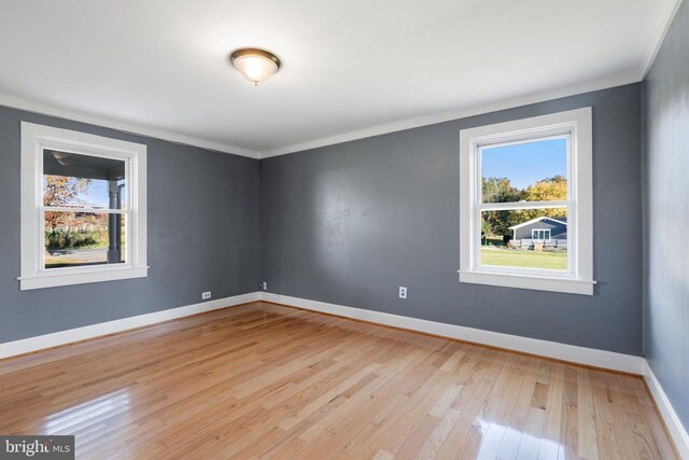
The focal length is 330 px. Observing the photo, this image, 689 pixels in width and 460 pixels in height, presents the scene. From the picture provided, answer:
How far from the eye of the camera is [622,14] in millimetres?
1962

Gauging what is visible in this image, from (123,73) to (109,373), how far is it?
251cm

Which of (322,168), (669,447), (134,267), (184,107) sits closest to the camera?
(669,447)

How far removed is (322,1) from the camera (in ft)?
6.04

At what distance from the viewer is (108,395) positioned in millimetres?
2412

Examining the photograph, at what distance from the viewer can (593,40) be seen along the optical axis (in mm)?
2225

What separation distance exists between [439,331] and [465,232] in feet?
3.79

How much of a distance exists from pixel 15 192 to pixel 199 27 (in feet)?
8.91

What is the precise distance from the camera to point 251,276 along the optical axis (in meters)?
5.43

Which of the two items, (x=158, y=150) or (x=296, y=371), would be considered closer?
(x=296, y=371)

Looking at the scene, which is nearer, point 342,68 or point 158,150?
point 342,68

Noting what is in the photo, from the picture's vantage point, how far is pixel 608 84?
2.78m

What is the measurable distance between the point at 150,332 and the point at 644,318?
493 cm

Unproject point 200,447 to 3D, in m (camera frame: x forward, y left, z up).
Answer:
(1.84, 0.81, -1.23)

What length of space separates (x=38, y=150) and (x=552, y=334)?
5424mm

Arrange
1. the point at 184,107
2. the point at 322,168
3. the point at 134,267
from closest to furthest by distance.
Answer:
the point at 184,107, the point at 134,267, the point at 322,168

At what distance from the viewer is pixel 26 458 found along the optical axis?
71.2 inches

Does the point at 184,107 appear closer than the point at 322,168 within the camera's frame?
Yes

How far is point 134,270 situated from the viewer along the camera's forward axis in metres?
4.03

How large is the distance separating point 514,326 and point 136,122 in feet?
15.7

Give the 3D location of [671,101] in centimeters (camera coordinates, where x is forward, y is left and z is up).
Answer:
(196, -197, 77)

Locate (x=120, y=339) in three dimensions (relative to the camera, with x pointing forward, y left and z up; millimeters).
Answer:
(3637, 2500, -1223)

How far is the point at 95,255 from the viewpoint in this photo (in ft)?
12.5
